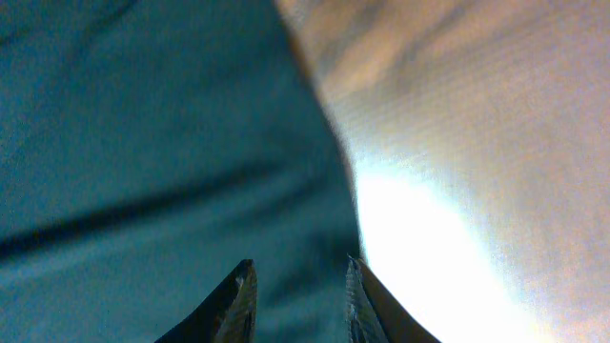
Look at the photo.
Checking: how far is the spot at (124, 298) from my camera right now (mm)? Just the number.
221
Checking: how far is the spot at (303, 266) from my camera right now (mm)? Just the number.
193
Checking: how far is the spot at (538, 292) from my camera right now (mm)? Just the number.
171
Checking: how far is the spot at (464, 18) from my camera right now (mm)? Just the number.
125
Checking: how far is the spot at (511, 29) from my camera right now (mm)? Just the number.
124
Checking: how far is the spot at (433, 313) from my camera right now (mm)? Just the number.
191
